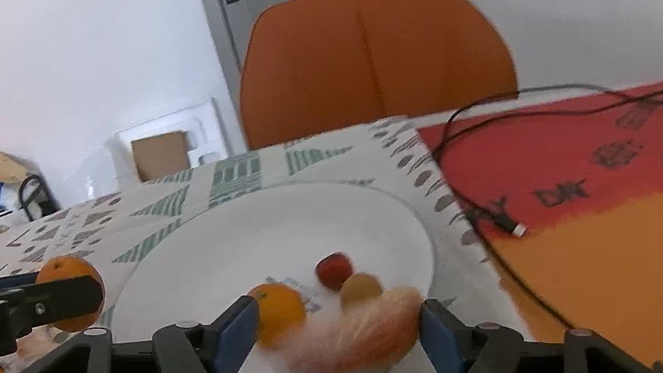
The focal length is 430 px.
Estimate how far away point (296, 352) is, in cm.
12.8
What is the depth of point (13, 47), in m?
1.343
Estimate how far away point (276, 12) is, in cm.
68.8
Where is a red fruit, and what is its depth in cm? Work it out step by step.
Pixel: (336, 268)
Opposite edges: (322, 284), (346, 256)
Apparent size = sqrt((346 - 322)^2 + (284 - 256)^2) = 37 px
True size ≈ 2.3 cm
Depth = focal length * true size / apparent size = 430 * 2.3 / 37 = 26.7 cm
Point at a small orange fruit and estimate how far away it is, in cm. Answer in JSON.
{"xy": [61, 268], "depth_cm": 18.1}
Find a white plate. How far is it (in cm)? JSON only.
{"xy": [269, 235], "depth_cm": 31.8}
